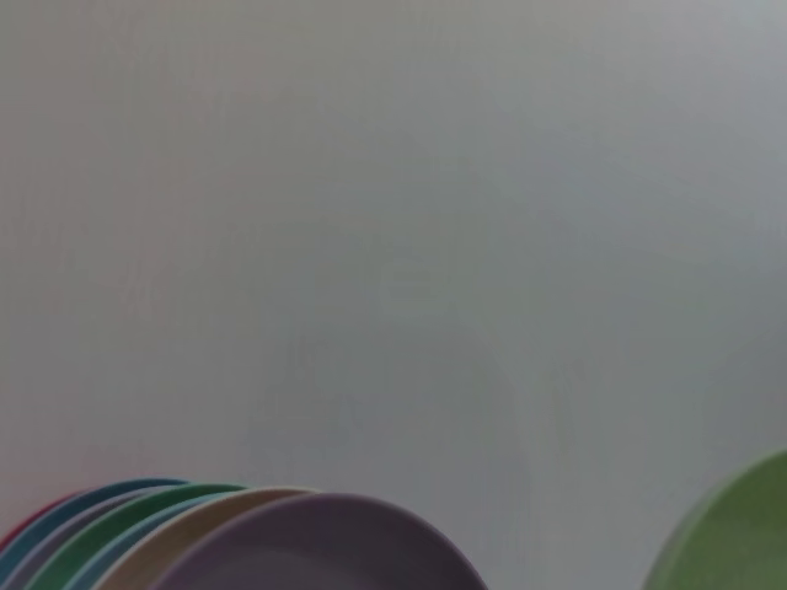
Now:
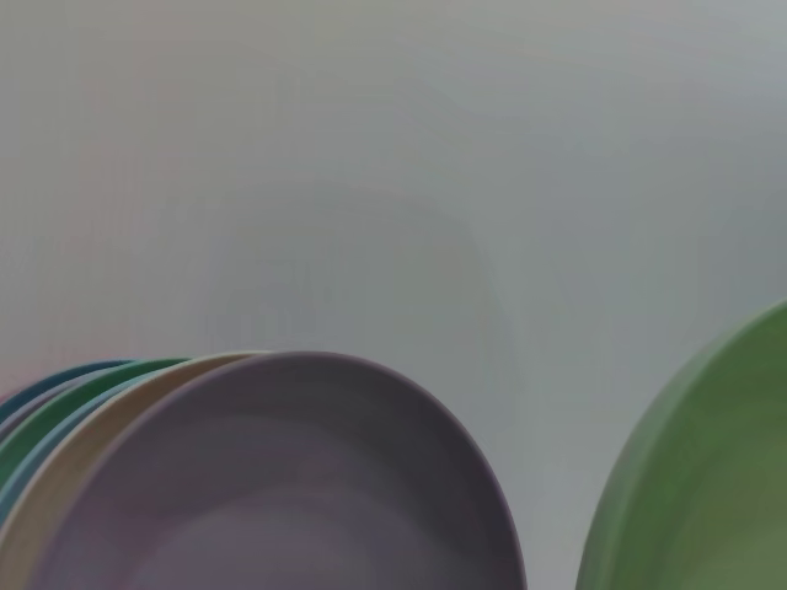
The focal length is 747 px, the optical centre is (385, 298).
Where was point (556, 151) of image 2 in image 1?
[584, 307]
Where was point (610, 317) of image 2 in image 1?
[632, 470]
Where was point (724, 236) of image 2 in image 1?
[745, 398]
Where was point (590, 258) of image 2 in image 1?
[614, 410]
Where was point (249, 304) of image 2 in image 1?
[288, 431]
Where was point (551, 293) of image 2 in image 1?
[575, 441]
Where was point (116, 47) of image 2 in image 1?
[196, 195]
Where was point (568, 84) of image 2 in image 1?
[597, 247]
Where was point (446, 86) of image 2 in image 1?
[485, 242]
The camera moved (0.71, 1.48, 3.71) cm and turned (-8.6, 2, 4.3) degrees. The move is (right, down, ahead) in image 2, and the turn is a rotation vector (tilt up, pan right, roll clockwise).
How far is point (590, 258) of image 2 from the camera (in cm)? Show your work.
Same point in image 1: (614, 410)
Lens distortion: small
With the camera's turn undone = (614, 410) rotated by (8.6, -2, -4.3) degrees = (587, 280)
Parallax in y = 280 - 258 = 22 px
Pixels from centre = 280 - 298 = -18 px
Depth = (focal length · move down - pixels from centre · move ahead) / parallax = (747 · 1.48 - (-18) · 3.71) / 22 = (1105.56 - (-66.78)) / 22 = 1172.34 / 22 = 53.3 cm
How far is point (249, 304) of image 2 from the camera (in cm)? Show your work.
Same point in image 1: (288, 431)
Lens distortion: small
With the camera's turn undone = (288, 431) rotated by (8.6, -2, -4.3) degrees = (269, 326)
Parallax in y = 326 - 304 = 22 px
Pixels from centre = 326 - 298 = 28 px
Depth = (focal length · move down - pixels from centre · move ahead) / parallax = (747 · 1.48 - 28 · 3.71) / 22 = (1105.56 - 103.88) / 22 = 1001.68 / 22 = 45.5 cm
